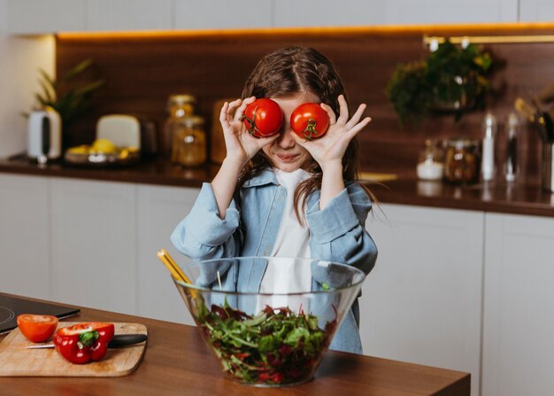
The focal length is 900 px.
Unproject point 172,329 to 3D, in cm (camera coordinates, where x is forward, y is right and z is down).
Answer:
(160, -19, 23)

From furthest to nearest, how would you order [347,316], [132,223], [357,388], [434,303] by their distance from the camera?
[132,223]
[434,303]
[347,316]
[357,388]

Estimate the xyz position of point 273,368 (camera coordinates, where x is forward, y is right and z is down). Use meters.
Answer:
(1.26, 0.00, 0.24)

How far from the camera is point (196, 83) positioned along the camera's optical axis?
13.1 feet

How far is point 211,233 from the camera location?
1644 mm

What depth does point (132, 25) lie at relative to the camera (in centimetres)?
378

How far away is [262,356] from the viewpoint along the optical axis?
1251mm

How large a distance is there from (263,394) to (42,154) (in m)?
2.94

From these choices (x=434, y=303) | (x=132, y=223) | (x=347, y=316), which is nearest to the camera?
(x=347, y=316)

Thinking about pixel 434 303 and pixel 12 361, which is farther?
pixel 434 303

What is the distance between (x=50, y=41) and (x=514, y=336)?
2656mm

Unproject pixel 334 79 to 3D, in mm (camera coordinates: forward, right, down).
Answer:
(1798, 115, -236)

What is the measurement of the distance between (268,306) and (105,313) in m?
0.57

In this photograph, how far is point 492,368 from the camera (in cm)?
284

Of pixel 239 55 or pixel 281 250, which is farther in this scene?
pixel 239 55

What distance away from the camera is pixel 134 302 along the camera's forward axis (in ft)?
11.8

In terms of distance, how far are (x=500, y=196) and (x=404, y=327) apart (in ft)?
1.73

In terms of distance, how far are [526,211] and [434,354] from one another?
57cm

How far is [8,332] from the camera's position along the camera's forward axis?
62.4 inches

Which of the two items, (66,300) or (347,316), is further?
(66,300)

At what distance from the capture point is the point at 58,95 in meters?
4.35

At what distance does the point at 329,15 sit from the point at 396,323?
114 centimetres

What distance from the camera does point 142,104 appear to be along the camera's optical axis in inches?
164
